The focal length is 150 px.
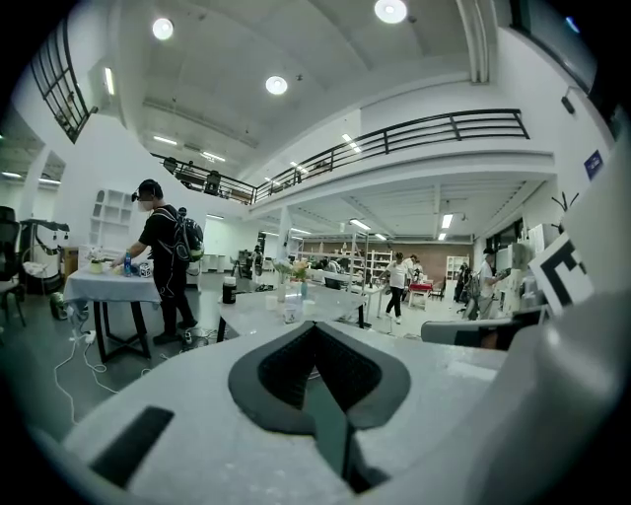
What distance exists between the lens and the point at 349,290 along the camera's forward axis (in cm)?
248.1

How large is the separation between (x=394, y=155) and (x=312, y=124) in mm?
3048

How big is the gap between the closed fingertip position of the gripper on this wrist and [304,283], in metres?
1.162

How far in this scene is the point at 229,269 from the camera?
527.5 cm

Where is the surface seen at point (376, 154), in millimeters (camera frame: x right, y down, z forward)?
(1156, -1793, 2453)

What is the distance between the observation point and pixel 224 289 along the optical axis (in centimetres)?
79.9

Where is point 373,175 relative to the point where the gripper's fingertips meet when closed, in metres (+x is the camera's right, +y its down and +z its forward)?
(0.973, -1.300, 2.183)

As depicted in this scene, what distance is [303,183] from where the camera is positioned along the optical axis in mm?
3432

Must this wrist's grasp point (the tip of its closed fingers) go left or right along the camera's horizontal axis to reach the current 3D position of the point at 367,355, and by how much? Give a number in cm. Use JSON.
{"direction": "right", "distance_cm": 1.7}

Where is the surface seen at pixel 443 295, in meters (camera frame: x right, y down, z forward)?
(5.285, 1.953, 4.909)

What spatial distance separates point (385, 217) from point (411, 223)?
3.376ft

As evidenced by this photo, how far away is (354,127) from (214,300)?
5563 millimetres

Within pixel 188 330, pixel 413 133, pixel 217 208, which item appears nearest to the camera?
pixel 188 330

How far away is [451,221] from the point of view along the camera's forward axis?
317.0 cm

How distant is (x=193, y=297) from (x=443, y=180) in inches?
189.68

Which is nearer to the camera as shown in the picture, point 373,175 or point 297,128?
point 373,175

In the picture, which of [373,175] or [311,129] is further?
[311,129]

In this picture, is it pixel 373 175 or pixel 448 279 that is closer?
pixel 373 175

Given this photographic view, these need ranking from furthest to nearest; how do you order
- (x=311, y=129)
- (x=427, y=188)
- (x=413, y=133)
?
1. (x=311, y=129)
2. (x=427, y=188)
3. (x=413, y=133)

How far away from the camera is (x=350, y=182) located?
261.5 cm

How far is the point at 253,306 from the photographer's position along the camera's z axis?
2.715 ft

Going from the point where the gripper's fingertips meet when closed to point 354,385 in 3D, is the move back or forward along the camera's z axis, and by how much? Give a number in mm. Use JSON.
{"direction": "back", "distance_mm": 47}

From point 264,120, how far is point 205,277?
5538mm

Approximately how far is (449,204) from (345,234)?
8.711 feet

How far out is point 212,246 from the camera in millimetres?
4811

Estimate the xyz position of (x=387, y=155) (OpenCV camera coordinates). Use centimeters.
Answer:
(117.3, -150.6, 204.5)

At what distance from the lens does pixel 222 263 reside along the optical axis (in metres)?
5.086
